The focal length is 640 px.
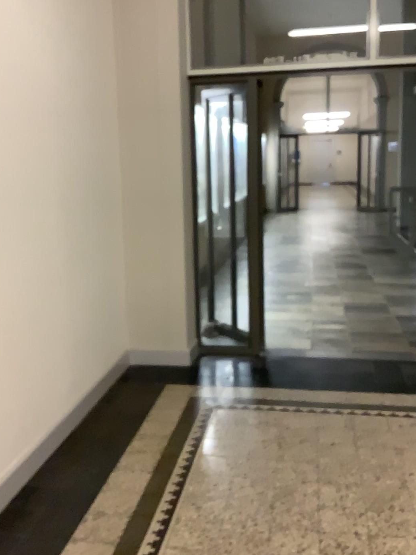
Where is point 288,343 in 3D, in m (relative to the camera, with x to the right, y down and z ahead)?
(0.61, 0.50, 4.93)

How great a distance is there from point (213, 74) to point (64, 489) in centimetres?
306

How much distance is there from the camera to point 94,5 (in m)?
4.17

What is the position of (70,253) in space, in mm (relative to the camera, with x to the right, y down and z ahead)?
(-822, -142, 3820)

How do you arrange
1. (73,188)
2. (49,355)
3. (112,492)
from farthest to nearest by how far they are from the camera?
(73,188), (49,355), (112,492)

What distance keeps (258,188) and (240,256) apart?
548 mm

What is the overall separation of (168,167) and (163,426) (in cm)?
183

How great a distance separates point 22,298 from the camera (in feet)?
10.3

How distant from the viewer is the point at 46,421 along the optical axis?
136 inches

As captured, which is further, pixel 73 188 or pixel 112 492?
pixel 73 188

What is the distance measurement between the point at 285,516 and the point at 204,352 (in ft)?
7.23

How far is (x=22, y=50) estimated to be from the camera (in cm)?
308

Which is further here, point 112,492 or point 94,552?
point 112,492

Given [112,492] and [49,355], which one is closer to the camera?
[112,492]

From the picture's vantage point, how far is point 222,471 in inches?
126

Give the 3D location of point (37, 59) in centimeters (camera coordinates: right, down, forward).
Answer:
(-88, -113, 325)

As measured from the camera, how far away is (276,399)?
4095mm

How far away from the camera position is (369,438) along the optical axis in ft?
11.6

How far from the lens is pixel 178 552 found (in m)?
2.57

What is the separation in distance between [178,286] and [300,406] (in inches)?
50.2

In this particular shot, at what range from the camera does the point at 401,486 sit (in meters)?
3.04

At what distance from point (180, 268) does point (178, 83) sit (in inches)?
51.9

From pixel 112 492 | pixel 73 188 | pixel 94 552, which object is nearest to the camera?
pixel 94 552
